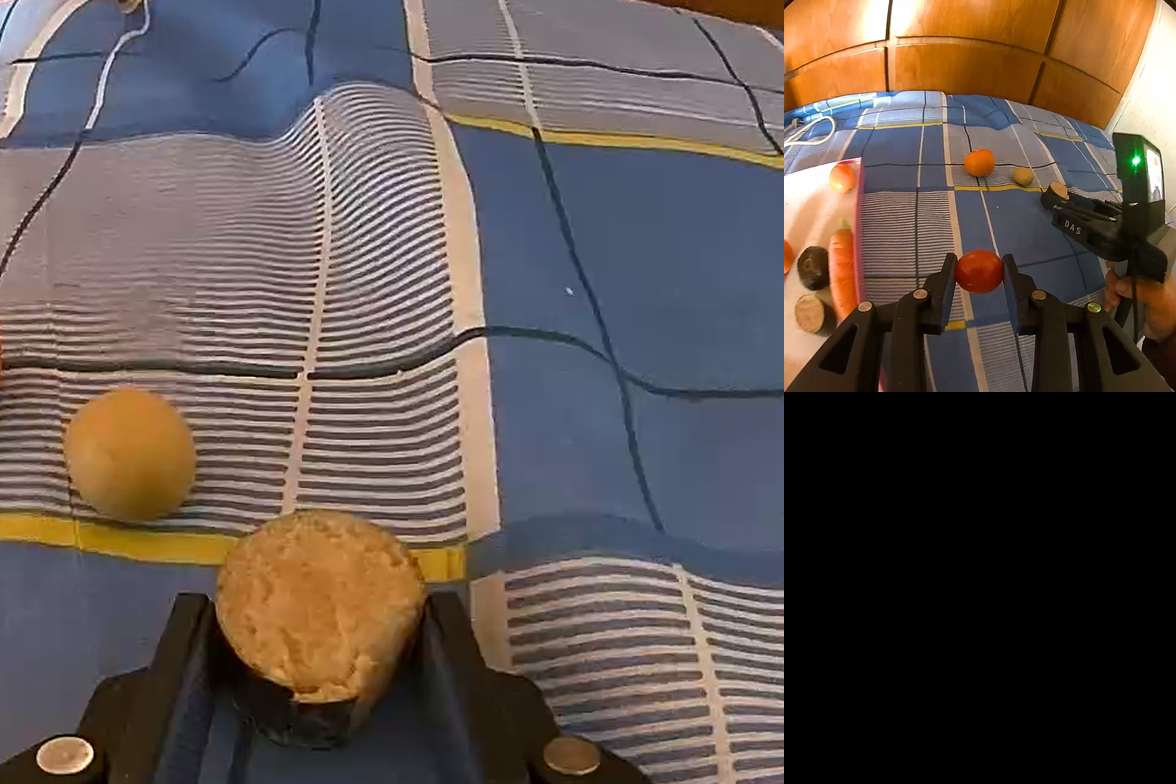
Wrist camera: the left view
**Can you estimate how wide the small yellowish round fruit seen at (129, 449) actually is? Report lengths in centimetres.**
around 2.6 centimetres

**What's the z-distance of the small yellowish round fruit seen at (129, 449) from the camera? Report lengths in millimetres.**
around 139 millimetres

